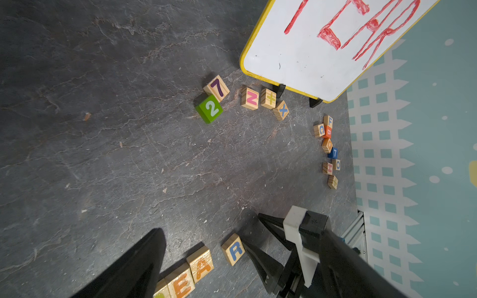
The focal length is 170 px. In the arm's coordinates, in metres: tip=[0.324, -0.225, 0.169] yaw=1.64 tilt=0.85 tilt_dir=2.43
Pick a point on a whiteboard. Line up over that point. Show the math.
Whiteboard: pixel (315, 42)
Spot straight below the gripper: (165, 196)
Gap right in the picture ≈ 0.208 m
Gap up in the picture ≈ 0.232 m
Picture right, in the arm's axes = (cos(yaw), sin(yaw)) = (cos(1.64), sin(1.64)) = (-0.069, 0.998)
Picture up, in the arm's axes = (-sin(yaw), cos(yaw)) = (-0.998, -0.069)
Move = gap right · picture right + gap up · picture up = 0.208 · (-0.069, 0.998) + 0.232 · (-0.998, -0.069) = (-0.246, 0.192) m
Goal = tip + move = (0.324, -0.225) + (-0.246, 0.192) = (0.078, -0.033) m
Length of the move = √((-0.246)² + 0.192²) = 0.312 m
Lined up before the move (within 0.02 m)? 0.312 ≥ 0.02, so no
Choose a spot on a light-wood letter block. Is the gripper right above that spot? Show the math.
Light-wood letter block: pixel (232, 247)
Spot straight below the gripper: (165, 196)
Gap right in the picture ≈ 0.102 m
Gap up in the picture ≈ -0.085 m
Picture right, in the arm's axes = (cos(yaw), sin(yaw)) = (cos(1.64), sin(1.64)) = (-0.069, 0.998)
Picture up, in the arm's axes = (-sin(yaw), cos(yaw)) = (-0.998, -0.069)
Move = gap right · picture right + gap up · picture up = 0.102 · (-0.069, 0.998) + (-0.085) · (-0.998, -0.069) = (0.078, 0.108) m
Goal = tip + move = (0.324, -0.225) + (0.078, 0.108) = (0.402, -0.117) m
Length of the move = √(0.078² + 0.108²) = 0.133 m
Lined up (within 0.02 m)? 0.133 ≥ 0.02, so no
